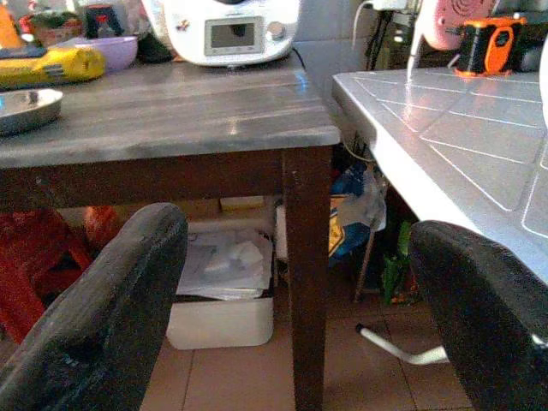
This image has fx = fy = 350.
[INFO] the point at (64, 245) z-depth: 85.4 cm
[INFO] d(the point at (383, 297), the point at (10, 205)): 92.2 cm
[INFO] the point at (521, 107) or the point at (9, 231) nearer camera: the point at (521, 107)
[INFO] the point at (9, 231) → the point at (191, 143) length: 60.6 cm
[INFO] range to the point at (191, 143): 39.5 cm
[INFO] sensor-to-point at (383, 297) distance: 103.0 cm
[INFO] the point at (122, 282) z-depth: 6.5 cm
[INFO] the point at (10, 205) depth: 44.0 cm
